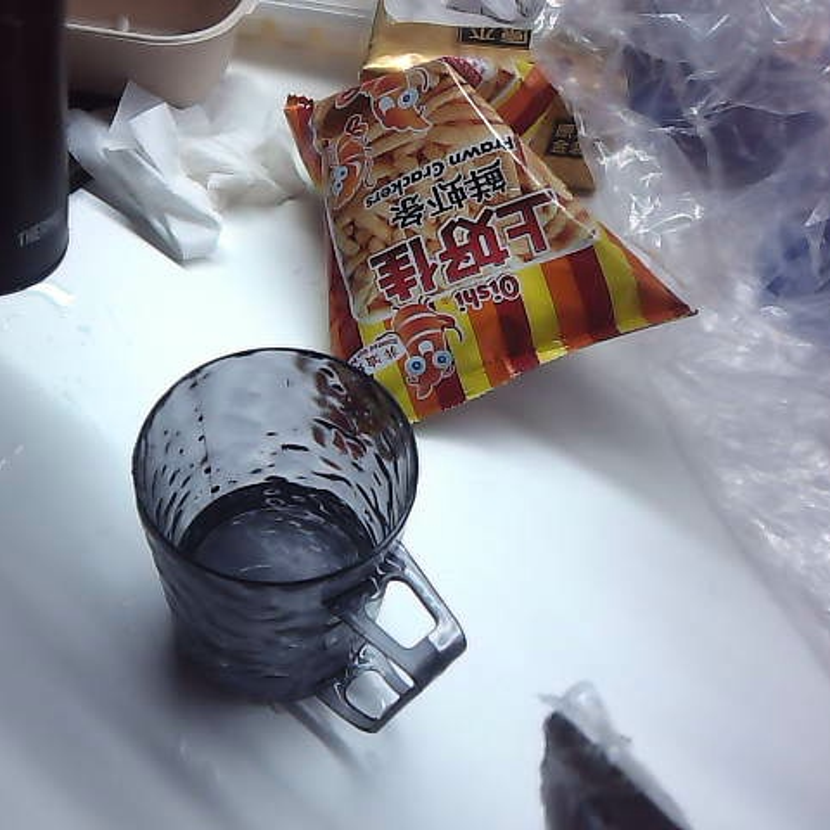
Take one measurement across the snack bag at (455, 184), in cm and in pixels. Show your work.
True size ≈ 14.2 cm
Edges: (410, 69), (527, 369)
Size in the image = √((527 − 410)² + (369 − 69)²) = 322 px
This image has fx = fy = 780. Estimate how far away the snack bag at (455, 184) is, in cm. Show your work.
Depth = focal length × true size / size in the image = 780 × 14.2 / 322 = 34.4 cm
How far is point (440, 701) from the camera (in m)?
0.270
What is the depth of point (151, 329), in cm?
36.6
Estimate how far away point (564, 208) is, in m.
0.321
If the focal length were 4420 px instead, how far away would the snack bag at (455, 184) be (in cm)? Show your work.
Depth = focal length × true size / size in the image = 4420 × 14.2 / 322 = 194.9 cm
